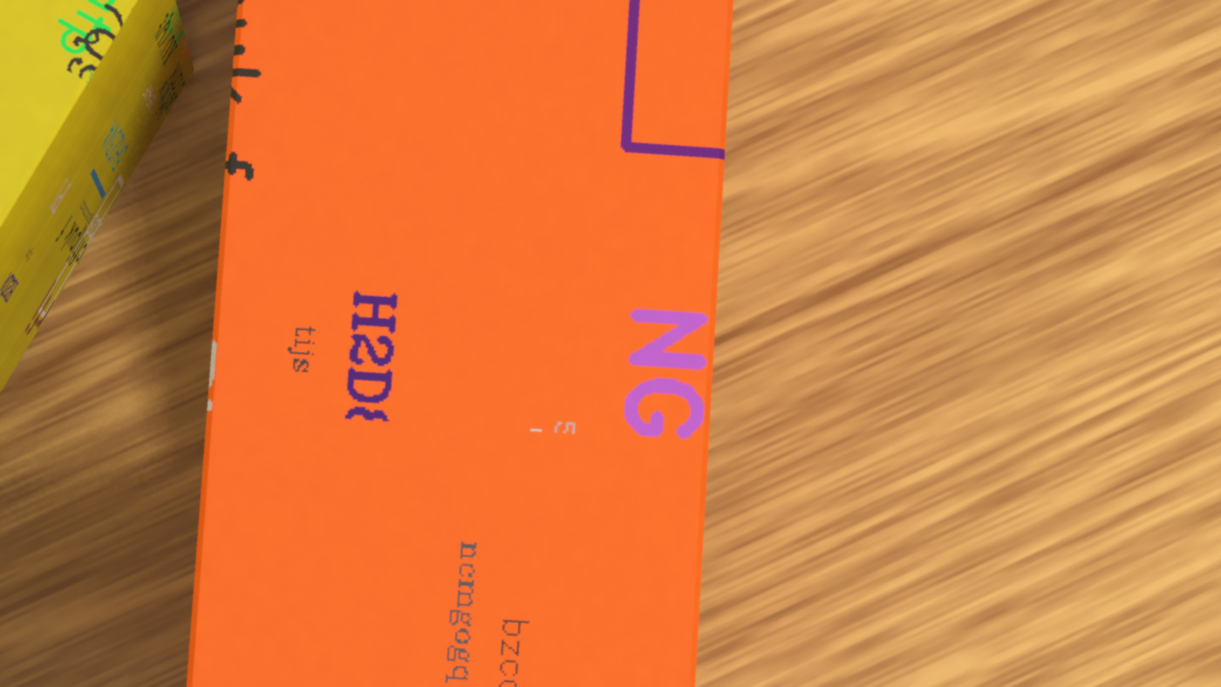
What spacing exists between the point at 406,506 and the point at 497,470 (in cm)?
1.3

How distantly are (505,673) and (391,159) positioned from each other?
71 millimetres

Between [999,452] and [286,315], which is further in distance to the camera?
[999,452]

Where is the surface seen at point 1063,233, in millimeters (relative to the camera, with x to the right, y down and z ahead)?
(71, -17, 592)

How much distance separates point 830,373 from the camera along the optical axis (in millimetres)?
587

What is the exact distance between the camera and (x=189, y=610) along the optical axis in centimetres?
57.7

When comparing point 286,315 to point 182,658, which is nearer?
point 286,315

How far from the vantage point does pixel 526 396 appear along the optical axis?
50.6 centimetres

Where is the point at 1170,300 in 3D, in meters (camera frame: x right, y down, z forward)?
(0.087, -0.007, 0.591)

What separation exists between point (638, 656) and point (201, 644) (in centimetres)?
5.8

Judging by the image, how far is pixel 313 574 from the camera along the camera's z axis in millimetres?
502

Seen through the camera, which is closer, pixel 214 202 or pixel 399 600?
pixel 399 600

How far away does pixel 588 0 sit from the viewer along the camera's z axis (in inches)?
20.25

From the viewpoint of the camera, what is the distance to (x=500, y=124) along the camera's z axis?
51.1cm

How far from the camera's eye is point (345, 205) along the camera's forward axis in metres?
0.509

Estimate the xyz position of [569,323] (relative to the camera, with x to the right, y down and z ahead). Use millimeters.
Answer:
(-5, -3, 508)

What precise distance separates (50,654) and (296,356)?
9.3 centimetres

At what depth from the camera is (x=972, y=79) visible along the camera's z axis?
1.951 feet

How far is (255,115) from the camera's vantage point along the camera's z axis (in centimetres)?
51.0

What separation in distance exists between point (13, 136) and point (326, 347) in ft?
0.168

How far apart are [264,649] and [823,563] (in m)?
0.114
